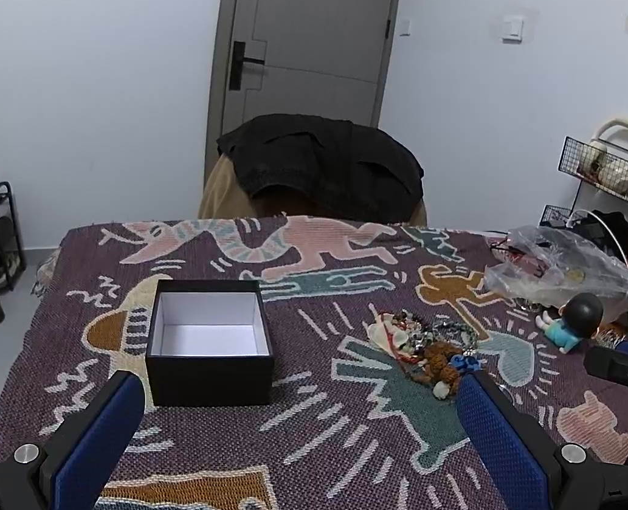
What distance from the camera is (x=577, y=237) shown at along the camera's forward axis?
1.737 ft

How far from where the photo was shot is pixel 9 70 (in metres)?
1.119

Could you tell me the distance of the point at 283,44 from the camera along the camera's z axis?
61.31 inches

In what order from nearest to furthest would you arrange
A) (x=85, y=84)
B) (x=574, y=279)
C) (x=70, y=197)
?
(x=574, y=279)
(x=85, y=84)
(x=70, y=197)

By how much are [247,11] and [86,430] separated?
179.0cm

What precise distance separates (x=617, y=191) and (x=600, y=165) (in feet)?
0.275

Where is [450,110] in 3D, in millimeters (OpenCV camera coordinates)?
(560, -586, 1375)

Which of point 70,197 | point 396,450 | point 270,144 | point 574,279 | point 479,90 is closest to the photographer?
point 396,450

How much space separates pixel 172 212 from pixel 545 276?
1688mm

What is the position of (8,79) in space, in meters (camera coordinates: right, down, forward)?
(-1.379, -0.819, 1.135)

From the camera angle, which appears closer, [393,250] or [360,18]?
[393,250]

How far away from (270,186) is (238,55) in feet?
3.687

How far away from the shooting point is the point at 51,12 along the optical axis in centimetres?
108.4

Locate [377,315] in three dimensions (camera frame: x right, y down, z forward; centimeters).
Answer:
(8.0, 7.5, 46.1)

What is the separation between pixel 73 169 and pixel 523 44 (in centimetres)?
193.6

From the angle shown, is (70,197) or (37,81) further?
(70,197)

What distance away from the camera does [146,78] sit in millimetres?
1421

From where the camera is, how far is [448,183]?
1.433 m

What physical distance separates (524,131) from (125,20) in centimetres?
164.5

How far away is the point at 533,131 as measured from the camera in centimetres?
100.9

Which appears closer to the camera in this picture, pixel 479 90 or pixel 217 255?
pixel 217 255

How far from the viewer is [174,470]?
0.231 metres

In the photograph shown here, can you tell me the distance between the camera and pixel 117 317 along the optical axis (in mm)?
374
